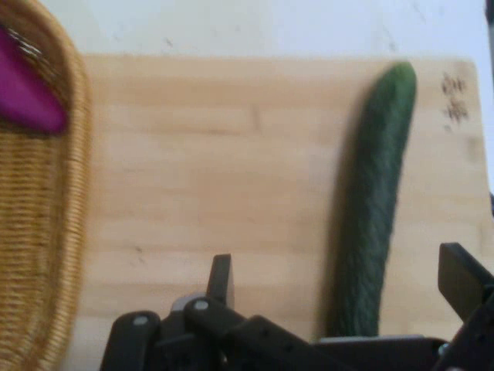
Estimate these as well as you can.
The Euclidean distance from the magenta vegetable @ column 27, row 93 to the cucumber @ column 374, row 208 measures twenty-six centimetres.
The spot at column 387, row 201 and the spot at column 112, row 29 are twenty-seven centimetres apart.
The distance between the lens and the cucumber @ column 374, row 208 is thirty-two centimetres.
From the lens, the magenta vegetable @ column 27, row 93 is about thirty-three centimetres away.
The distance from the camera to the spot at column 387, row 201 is thirty-two centimetres.
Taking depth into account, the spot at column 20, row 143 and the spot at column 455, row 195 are thirty-three centimetres apart.
